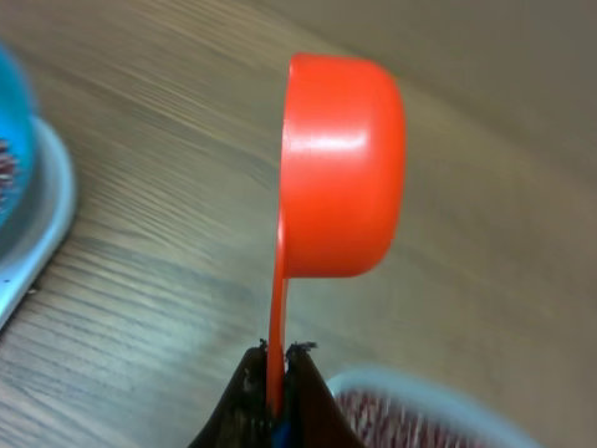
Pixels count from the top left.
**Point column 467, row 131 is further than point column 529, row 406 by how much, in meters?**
0.078

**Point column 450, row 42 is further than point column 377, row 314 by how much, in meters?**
0.116

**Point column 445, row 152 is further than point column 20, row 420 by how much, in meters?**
0.140

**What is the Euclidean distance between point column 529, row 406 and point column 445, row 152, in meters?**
0.222

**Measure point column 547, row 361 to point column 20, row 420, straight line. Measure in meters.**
0.384

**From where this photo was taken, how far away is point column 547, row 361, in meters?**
0.332

